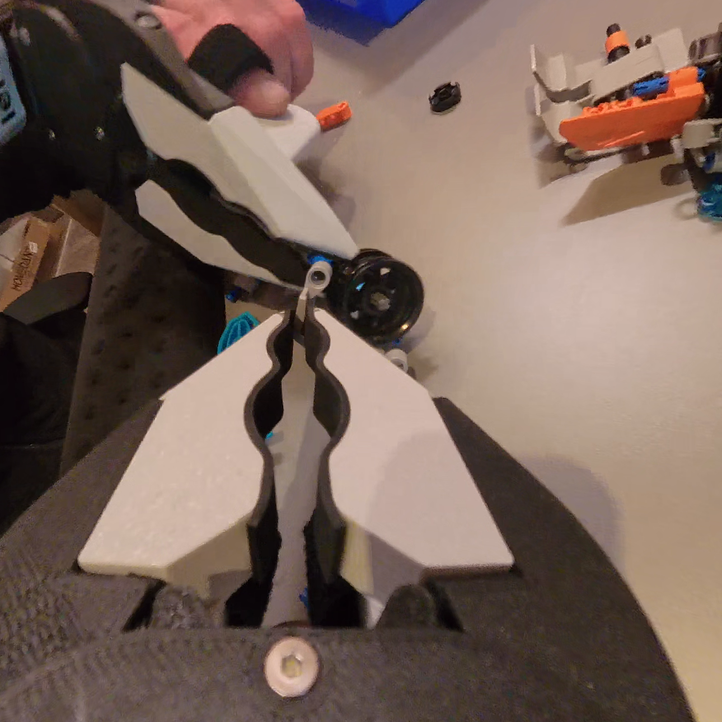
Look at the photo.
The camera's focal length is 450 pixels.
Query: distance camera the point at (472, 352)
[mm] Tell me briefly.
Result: It's roughly 175 millimeters from the lens.
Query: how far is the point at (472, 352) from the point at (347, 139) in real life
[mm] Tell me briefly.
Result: About 164 millimeters apart.
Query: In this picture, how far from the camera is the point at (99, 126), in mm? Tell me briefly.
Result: About 165 millimeters.
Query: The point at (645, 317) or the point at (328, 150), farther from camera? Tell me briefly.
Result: The point at (328, 150) is further away.
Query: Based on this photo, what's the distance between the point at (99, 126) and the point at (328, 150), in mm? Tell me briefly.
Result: Roughly 137 millimeters in a straight line.
